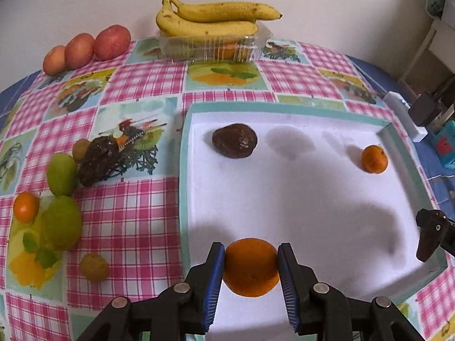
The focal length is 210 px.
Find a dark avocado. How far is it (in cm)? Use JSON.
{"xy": [235, 140], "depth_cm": 18.0}
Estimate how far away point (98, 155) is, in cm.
15.6
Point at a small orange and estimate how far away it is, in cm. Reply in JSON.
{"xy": [375, 159], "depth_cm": 20.6}
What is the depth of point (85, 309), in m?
0.116
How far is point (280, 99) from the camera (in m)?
0.249
